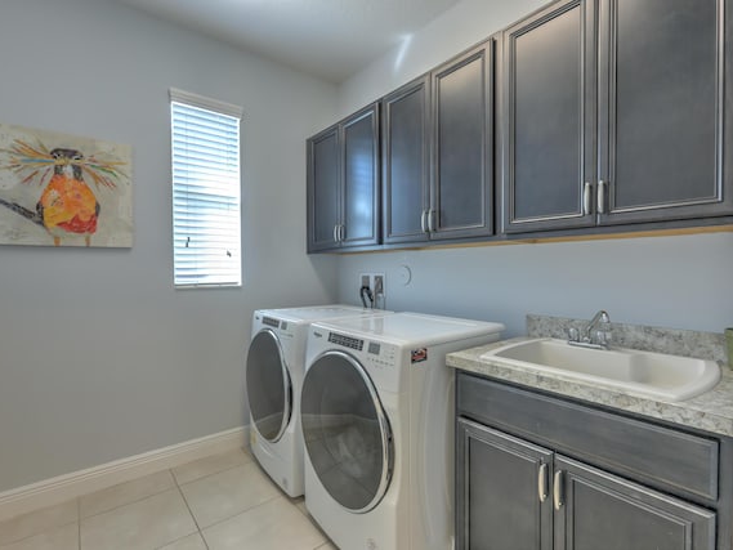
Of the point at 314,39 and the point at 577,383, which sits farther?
the point at 314,39

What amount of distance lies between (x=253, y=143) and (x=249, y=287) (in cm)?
101

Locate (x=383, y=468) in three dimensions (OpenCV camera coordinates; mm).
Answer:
(61, 714, 1342)

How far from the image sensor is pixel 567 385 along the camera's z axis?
1074mm

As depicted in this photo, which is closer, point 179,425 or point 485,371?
point 485,371

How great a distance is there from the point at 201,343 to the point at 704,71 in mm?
2615

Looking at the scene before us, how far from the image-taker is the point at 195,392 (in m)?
2.33

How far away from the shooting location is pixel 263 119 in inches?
101

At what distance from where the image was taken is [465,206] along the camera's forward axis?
5.43 feet

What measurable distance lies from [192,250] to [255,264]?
42cm

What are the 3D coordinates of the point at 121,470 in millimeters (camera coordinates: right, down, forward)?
(-1406, 1124, 2071)

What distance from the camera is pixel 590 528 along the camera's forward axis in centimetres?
104

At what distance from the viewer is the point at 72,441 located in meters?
1.94

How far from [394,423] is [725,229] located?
4.16ft

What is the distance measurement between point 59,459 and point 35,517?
0.26 metres

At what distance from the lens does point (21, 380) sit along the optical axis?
71.3 inches

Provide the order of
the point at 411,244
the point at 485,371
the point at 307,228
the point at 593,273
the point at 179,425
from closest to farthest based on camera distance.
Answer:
the point at 485,371 < the point at 593,273 < the point at 411,244 < the point at 179,425 < the point at 307,228

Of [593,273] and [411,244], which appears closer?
[593,273]

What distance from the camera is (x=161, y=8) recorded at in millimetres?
2054

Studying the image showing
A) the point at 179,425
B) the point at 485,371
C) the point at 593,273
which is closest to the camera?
the point at 485,371

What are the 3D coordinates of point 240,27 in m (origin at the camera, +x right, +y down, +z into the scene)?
(-0.77, -1.51, 2.22)

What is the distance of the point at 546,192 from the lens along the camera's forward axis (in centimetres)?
137

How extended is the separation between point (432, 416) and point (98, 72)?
245 cm
